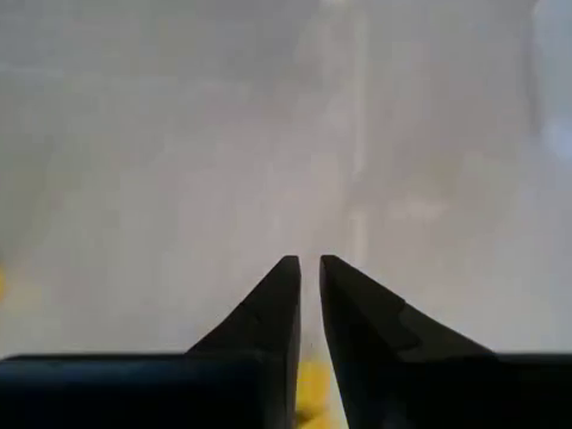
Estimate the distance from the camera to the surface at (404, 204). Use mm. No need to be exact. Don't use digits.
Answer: three hundred forty millimetres
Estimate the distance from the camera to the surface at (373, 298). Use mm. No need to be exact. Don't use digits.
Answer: seventy-eight millimetres
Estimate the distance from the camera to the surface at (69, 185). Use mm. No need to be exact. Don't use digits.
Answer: three hundred twenty-one millimetres
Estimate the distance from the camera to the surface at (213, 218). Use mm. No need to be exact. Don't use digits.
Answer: three hundred twenty-three millimetres
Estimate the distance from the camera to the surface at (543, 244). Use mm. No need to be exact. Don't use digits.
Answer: three hundred thirty-eight millimetres
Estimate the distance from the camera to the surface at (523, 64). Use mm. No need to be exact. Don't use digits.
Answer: three hundred ninety-one millimetres
